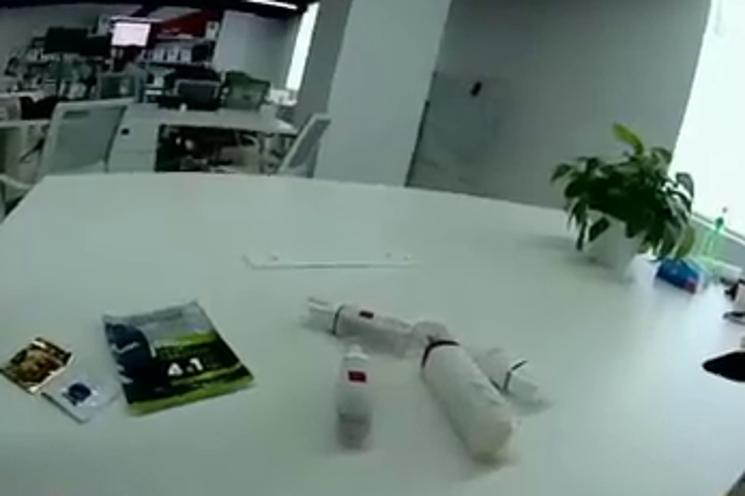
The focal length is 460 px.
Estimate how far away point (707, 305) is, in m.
1.066
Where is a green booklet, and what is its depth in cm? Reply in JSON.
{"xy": [172, 355], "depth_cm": 38.6}
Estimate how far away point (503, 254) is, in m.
0.969
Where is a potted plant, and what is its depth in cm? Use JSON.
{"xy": [630, 209], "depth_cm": 99.3}
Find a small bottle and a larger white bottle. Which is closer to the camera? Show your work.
Small bottle: at (387, 333), depth ≈ 48.6 cm
Larger white bottle: at (477, 413), depth ≈ 37.4 cm
Compare the depths: 37.4 < 48.6
Answer: larger white bottle
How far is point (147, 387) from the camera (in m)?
0.339
